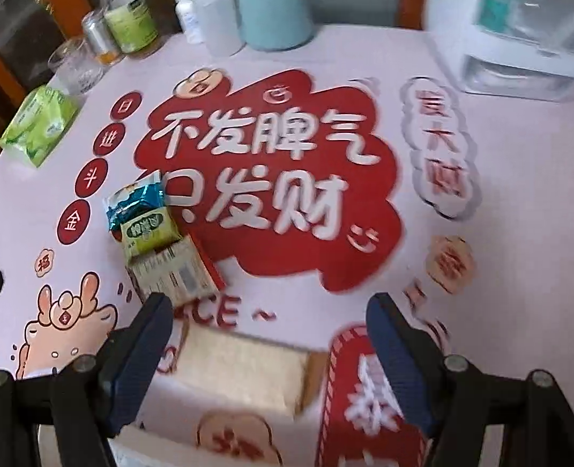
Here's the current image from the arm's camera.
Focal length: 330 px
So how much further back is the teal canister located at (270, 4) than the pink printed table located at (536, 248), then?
0.090 meters
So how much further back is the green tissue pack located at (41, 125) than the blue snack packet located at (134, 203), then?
0.070 meters
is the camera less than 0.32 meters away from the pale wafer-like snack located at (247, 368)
yes
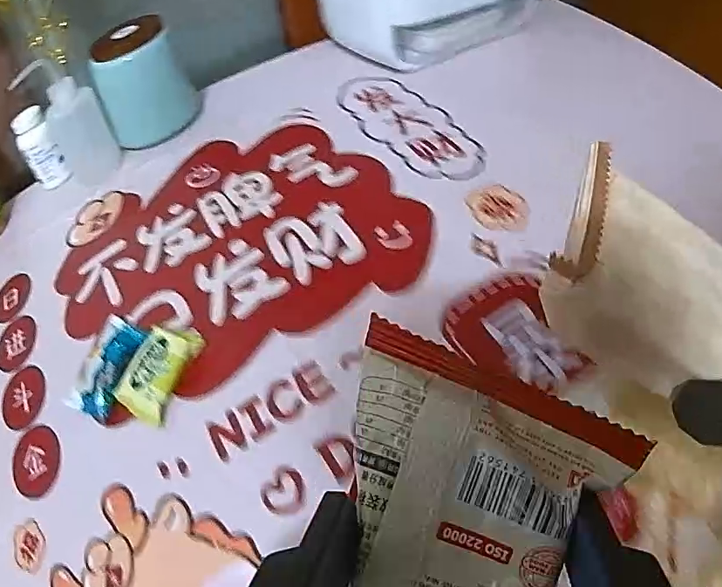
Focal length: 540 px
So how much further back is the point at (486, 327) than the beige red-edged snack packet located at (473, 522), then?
0.272 meters
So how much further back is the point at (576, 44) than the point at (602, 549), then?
0.543 meters
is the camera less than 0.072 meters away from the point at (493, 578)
no
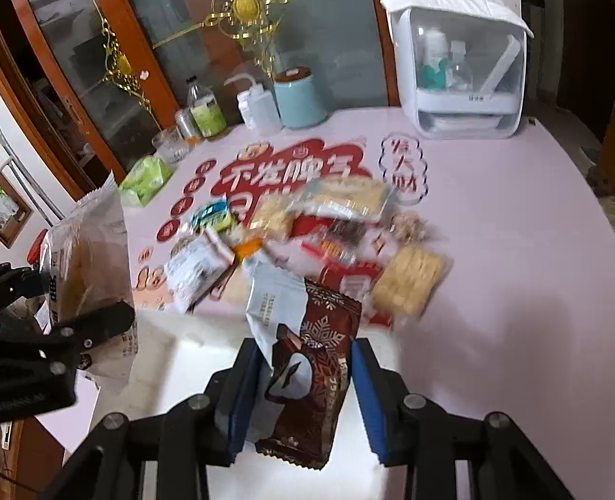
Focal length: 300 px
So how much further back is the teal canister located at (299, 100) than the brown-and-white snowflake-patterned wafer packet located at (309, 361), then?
0.485 meters
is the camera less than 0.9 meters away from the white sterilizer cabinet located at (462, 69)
yes
